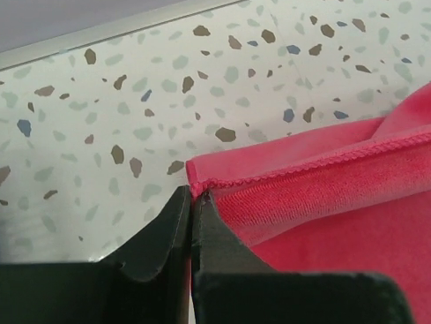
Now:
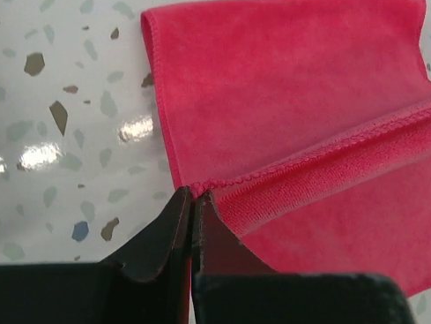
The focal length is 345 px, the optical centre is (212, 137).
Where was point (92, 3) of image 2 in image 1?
[154, 212]
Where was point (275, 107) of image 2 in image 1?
hidden
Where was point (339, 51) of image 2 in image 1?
[389, 224]
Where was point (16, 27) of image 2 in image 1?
[94, 241]
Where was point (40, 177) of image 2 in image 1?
out of view
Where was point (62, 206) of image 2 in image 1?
out of view
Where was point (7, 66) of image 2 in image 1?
hidden
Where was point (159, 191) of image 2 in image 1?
out of view
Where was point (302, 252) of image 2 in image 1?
out of view
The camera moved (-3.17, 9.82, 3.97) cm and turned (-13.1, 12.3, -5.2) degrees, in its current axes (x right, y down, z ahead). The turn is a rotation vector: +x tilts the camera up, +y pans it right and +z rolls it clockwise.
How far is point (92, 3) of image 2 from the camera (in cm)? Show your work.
In image 1: (154, 212)
Lens distortion: small
Corrected for the turn = (154, 212) rotated by (13.1, -12.3, 5.2) degrees = (72, 125)
Shift in y = 125 − 3 = 122 px
Pixels from centre = 125 − 137 = -12 px
Depth = (focal length × move down − pixels from centre × move ahead) / shift = (345 × 9.82 − (-12) × 3.97) / 122 = (3387.9 − (-47.64)) / 122 = 3435.54 / 122 = 28.2 cm
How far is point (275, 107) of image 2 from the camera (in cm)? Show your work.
In image 1: hidden, so can't triangulate
Depth by eye ≈ 30.9 cm
